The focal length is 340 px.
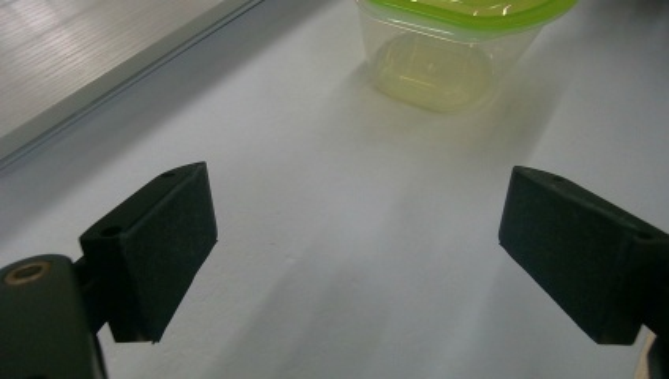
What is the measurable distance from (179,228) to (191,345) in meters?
0.07

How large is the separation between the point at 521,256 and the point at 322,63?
0.16m

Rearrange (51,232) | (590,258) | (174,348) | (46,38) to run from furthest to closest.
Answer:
1. (46,38)
2. (51,232)
3. (174,348)
4. (590,258)

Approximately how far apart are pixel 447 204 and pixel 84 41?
226 mm

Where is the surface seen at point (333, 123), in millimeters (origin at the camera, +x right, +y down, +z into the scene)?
(-1, -35, 181)

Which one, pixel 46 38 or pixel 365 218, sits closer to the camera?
pixel 365 218

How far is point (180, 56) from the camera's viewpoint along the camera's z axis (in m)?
0.21

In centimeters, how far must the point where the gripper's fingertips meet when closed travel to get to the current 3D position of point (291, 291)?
5.2

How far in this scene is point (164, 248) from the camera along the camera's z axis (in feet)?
0.24

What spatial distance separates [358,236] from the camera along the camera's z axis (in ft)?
0.48

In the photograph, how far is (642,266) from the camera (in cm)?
6.3

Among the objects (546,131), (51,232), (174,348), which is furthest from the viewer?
(546,131)

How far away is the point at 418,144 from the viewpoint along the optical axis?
6.81 inches

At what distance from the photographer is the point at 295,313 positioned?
13.0 centimetres

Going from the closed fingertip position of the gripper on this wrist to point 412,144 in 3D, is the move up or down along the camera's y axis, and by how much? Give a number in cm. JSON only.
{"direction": "up", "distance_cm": 2.5}

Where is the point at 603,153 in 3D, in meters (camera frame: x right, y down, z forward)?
(0.133, -0.018, 0.168)

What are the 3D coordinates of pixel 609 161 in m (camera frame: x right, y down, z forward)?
(0.134, -0.014, 0.166)

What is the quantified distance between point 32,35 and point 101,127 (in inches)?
3.42

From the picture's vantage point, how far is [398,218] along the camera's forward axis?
0.495ft

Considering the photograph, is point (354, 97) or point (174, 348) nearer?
point (174, 348)

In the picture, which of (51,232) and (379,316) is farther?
(51,232)

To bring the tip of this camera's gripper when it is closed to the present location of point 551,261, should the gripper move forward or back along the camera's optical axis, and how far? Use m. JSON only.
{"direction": "back", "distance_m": 0.030}

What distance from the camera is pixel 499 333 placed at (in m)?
0.12

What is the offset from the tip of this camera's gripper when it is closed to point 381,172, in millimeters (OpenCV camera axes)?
(12, -10, 53)

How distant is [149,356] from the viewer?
12.3 cm

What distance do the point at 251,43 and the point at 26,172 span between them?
0.464 ft

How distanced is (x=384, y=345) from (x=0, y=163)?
0.654 ft
